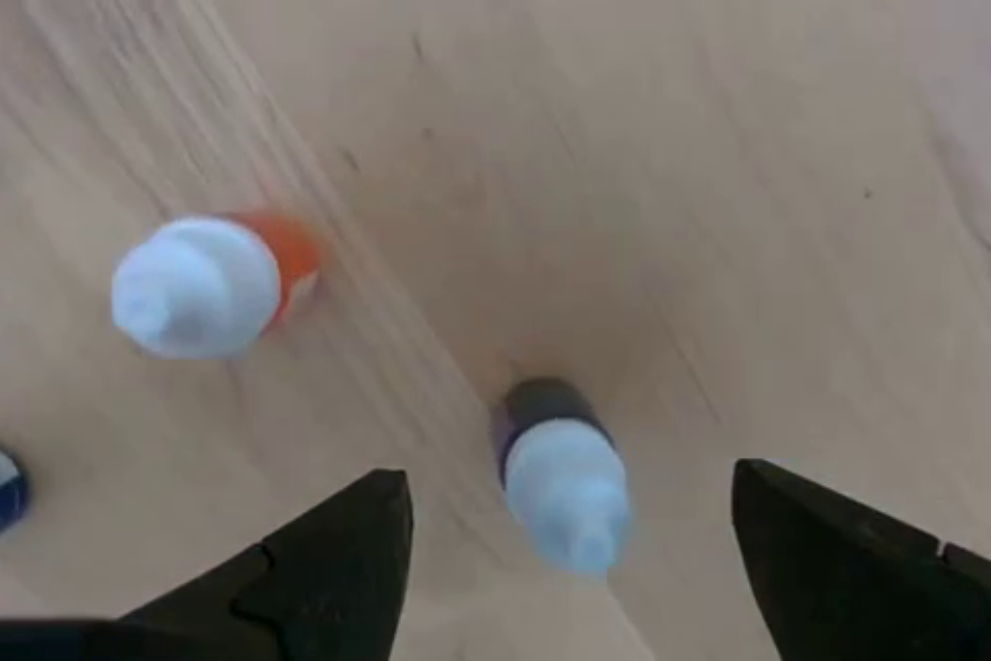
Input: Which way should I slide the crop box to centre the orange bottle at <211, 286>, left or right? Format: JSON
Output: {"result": "left"}
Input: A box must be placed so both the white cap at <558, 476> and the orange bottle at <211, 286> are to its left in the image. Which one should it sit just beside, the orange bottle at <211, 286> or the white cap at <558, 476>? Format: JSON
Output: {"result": "the white cap"}
